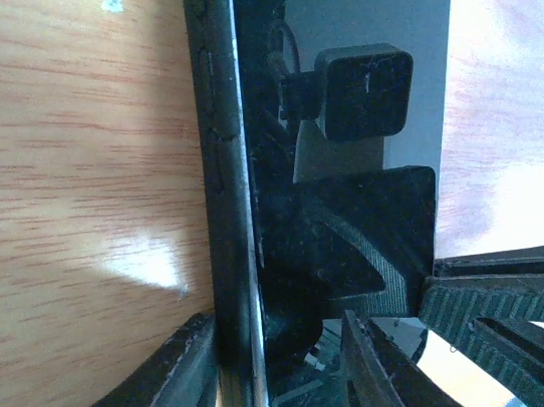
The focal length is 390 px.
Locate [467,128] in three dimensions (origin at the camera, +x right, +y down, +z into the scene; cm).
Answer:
(8.3, -3.2, 16.5)

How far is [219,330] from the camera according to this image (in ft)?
0.314

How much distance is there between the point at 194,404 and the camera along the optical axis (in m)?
0.080

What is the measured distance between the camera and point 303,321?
9.7 centimetres

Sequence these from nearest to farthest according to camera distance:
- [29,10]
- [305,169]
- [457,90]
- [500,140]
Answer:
[29,10]
[305,169]
[457,90]
[500,140]

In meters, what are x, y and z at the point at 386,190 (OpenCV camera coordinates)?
(0.032, -0.003, 0.107)

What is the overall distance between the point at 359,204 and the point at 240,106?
4.4cm

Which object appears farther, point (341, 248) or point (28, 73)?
point (341, 248)

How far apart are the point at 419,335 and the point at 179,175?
102 mm

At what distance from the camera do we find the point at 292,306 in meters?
0.094

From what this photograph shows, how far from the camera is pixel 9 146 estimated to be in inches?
2.56

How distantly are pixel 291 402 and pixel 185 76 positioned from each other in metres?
0.081

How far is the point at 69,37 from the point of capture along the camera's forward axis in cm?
6.7

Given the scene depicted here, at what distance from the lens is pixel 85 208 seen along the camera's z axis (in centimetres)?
7.4

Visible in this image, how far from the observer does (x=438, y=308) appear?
0.121 metres

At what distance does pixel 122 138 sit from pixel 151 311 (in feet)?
0.126

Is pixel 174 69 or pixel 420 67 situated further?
pixel 420 67

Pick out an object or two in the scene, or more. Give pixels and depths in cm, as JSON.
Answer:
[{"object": "black phone case", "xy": [211, 158], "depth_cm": 8.3}]
